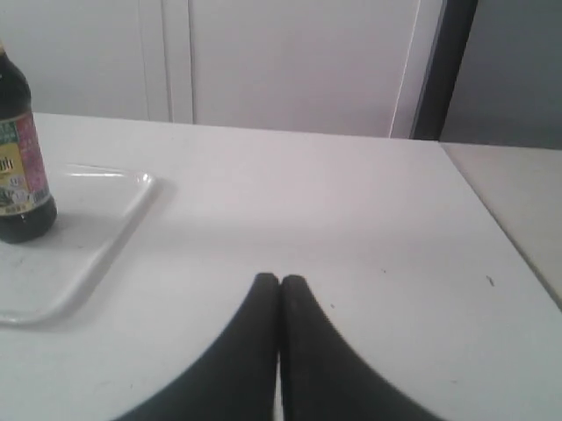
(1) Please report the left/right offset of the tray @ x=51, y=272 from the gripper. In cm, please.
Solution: 21.2 centimetres to the left
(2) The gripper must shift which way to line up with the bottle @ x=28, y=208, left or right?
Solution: left
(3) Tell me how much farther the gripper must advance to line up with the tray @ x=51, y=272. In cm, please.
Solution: 26.0 centimetres
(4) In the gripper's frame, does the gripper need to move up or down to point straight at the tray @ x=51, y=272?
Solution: down
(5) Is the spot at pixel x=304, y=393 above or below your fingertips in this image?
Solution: below
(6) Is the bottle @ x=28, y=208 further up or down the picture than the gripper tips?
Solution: up
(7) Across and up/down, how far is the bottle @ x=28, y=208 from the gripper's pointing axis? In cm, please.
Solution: 24.2 centimetres to the left, then 9.1 centimetres down
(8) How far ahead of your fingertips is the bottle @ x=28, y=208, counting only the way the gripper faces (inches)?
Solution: 11.7 inches
